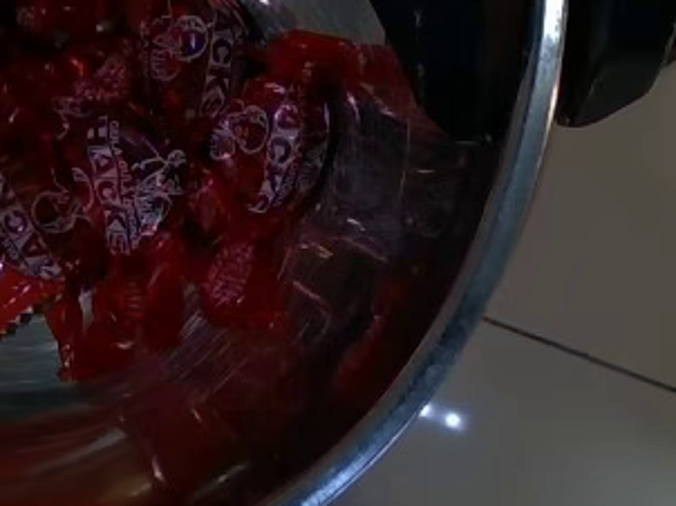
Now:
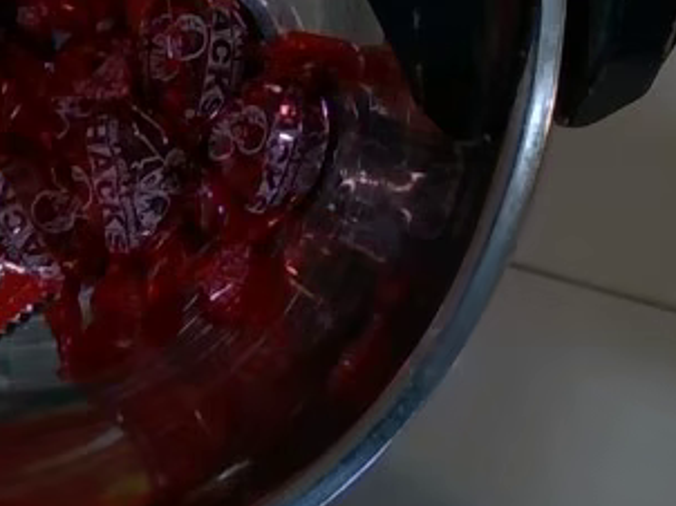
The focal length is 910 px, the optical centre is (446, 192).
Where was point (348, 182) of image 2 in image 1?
moved
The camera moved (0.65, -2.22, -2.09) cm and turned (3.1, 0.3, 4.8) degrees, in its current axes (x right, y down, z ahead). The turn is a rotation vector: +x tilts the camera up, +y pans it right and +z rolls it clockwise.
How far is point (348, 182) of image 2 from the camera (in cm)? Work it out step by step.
In image 1: it moved, so can't triangulate
Depth by eye ~ 14.3 cm
